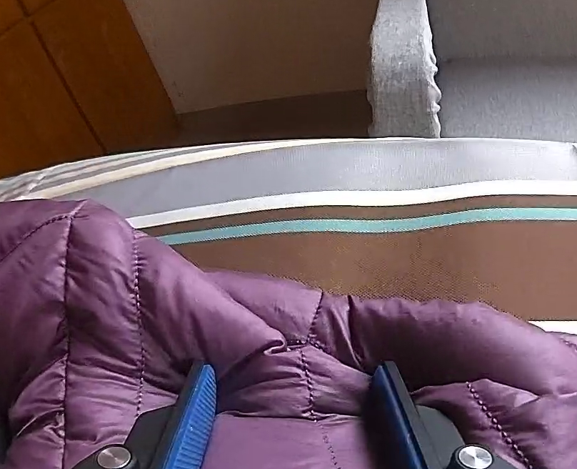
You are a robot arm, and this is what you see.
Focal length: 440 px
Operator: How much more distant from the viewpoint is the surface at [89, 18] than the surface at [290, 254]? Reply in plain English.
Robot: The surface at [89, 18] is farther by 98.6 centimetres.
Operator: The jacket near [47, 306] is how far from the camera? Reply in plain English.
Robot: That's 11.5 centimetres.
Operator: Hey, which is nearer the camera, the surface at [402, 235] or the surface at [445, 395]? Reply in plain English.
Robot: The surface at [445, 395], I think.
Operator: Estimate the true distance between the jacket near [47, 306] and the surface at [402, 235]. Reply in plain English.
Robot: That's roughly 13.4 centimetres.
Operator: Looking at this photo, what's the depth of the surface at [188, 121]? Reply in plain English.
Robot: I'd say 151.5 centimetres.
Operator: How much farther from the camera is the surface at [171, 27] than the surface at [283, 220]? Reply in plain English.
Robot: Close to 113.4 centimetres.
